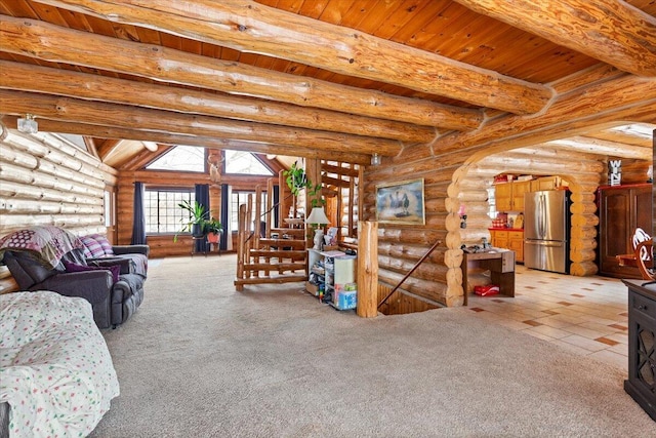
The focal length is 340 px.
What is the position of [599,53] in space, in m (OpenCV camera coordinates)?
(1.81, -1.10, 2.27)

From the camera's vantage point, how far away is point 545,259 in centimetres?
761

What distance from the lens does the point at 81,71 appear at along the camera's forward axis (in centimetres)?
319

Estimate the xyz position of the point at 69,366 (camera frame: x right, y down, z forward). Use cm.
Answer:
(-145, 83, 191)

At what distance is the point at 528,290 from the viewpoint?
5816 millimetres

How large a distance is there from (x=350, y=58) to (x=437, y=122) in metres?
1.90

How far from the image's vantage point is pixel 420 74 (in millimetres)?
2807

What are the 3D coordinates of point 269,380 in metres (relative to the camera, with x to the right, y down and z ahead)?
(-0.46, 1.25, 2.64)

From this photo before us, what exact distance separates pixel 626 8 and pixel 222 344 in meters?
4.05

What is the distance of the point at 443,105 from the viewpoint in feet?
13.2

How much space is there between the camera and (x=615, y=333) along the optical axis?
147 inches

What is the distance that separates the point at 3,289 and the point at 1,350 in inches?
91.3

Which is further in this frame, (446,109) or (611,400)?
(446,109)

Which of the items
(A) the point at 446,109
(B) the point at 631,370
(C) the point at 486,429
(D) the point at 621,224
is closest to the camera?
(C) the point at 486,429

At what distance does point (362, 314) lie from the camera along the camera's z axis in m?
4.27

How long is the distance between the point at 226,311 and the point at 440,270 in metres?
3.06

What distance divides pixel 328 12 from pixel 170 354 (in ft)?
10.3

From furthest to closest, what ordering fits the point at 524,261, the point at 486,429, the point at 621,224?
the point at 524,261 → the point at 621,224 → the point at 486,429

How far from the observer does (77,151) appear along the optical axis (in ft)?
20.9

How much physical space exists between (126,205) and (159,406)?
960 centimetres

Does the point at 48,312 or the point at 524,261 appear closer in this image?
the point at 48,312

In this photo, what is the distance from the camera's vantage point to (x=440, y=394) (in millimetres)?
2426

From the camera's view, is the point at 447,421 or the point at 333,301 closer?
the point at 447,421
